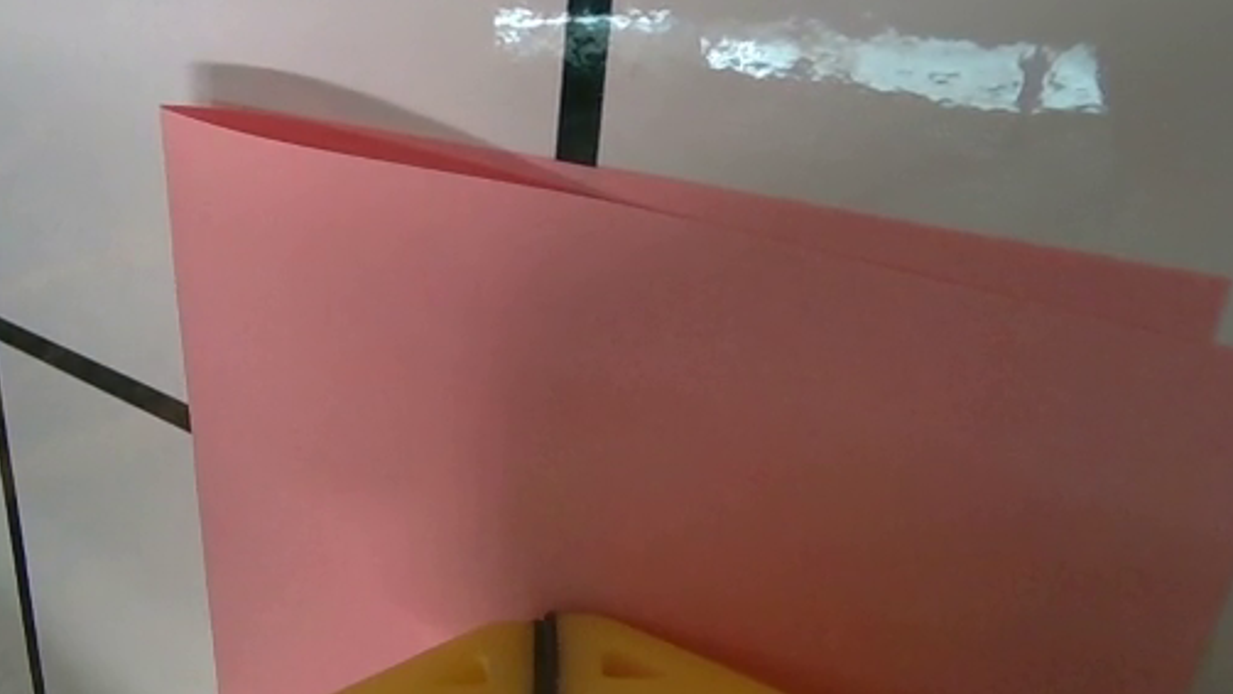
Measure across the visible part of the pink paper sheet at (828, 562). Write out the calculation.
Physical size ≈ 9.9 cm
Opposite edges: (194, 415), (1199, 649)
Size in the image = √((1199 - 194)² + (649 - 415)²) = 1032 px
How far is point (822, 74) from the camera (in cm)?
6.6
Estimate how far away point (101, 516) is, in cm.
13.9
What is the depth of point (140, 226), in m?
0.115
